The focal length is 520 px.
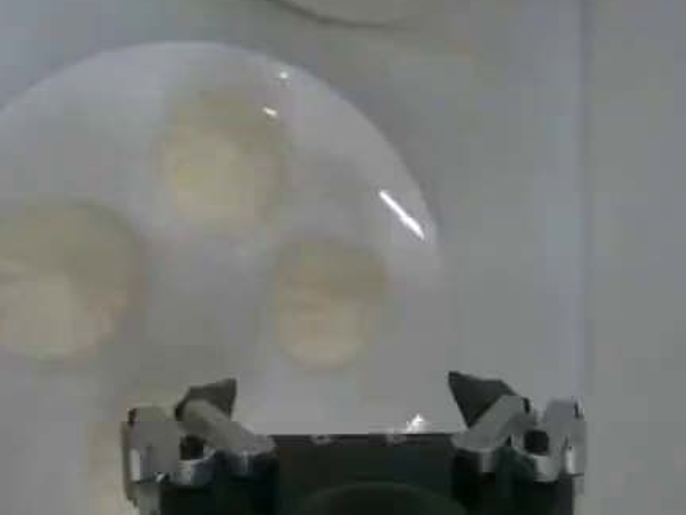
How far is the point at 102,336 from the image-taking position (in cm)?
28.1

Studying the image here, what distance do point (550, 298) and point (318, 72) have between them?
275 millimetres

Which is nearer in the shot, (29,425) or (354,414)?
(29,425)

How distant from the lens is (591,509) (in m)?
0.453

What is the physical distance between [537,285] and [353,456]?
36.8 cm

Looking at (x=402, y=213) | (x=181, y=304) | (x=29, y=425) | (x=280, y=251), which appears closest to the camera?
(x=29, y=425)

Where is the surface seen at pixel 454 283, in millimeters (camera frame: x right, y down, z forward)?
(87, 21, 410)

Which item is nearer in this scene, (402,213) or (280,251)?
(280,251)

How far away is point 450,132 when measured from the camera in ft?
1.392

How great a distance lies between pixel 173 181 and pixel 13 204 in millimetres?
86

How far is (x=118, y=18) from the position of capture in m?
0.308

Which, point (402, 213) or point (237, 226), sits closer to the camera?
point (237, 226)

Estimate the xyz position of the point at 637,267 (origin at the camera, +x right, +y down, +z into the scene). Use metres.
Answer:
(0.251, 0.009, 0.450)

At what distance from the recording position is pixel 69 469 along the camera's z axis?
0.265m

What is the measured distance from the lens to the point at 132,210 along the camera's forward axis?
0.294 m

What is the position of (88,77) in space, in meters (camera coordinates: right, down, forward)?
(-0.139, -0.098, 0.275)

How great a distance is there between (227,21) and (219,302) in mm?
186

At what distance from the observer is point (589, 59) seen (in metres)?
0.514

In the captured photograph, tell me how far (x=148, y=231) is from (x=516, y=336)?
0.998 ft

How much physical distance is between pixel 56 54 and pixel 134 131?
0.061 meters

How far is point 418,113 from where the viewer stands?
1.348 ft

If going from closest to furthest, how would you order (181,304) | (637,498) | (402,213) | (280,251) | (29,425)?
(29,425), (181,304), (280,251), (402,213), (637,498)

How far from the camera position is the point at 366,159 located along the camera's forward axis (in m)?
0.360
